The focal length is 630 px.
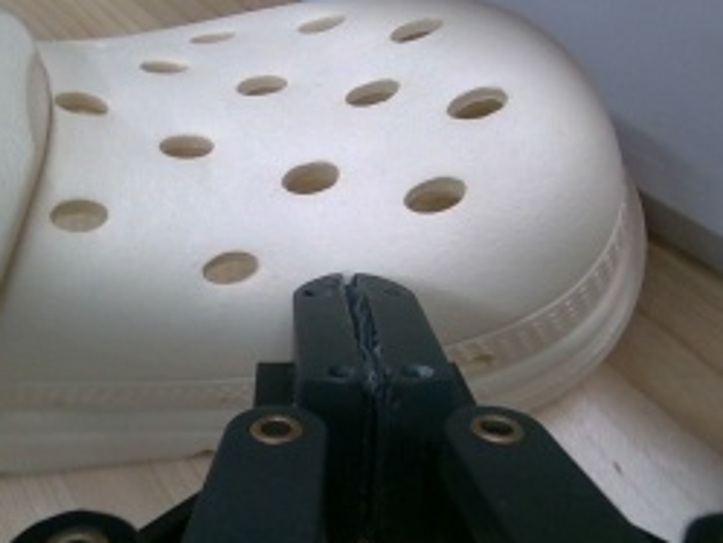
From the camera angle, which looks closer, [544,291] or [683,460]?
[544,291]

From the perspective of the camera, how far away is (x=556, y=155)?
0.380ft

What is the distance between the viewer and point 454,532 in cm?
7.1

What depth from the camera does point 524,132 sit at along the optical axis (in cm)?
12.1

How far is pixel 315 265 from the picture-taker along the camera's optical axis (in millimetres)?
109

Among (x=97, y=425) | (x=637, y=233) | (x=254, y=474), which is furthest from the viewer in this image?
(x=637, y=233)

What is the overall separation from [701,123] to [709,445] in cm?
8.1

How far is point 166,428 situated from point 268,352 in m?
0.04

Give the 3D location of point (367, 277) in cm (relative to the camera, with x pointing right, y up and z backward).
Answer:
(0.1, -0.1, -10.4)

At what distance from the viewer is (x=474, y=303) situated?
10.7cm

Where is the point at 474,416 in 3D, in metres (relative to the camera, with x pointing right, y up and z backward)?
(0.013, -0.017, -0.074)

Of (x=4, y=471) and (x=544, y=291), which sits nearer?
(x=544, y=291)

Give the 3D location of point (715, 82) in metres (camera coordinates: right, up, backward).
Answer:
(0.091, 0.049, -0.175)

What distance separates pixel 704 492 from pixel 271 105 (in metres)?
0.12

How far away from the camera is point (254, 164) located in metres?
0.13

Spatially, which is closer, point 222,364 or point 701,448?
point 222,364

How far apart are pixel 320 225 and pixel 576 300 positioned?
0.05 metres

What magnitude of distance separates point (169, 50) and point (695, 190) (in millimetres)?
137

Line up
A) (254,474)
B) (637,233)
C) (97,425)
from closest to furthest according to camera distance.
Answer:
1. (254,474)
2. (97,425)
3. (637,233)

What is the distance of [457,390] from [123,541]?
0.138ft

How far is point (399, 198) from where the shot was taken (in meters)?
0.12

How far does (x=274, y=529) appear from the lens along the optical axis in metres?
0.05

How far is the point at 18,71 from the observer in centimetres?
12.1
